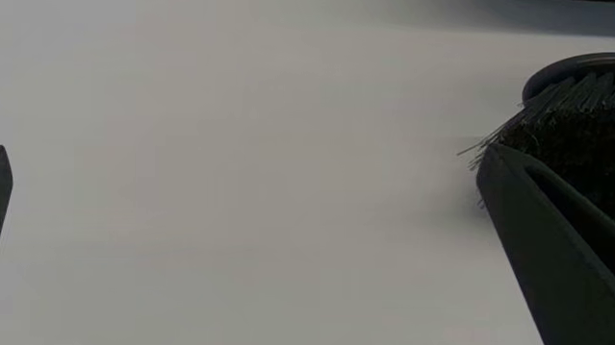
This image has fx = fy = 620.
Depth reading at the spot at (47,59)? 0.327 meters
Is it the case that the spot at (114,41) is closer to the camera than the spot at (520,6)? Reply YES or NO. YES
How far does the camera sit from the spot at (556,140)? 0.252 meters
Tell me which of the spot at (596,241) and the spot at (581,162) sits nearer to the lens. the spot at (596,241)
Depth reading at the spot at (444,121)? 0.323 meters
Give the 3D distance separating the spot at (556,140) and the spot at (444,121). 0.077 meters
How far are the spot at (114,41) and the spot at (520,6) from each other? 0.269 meters
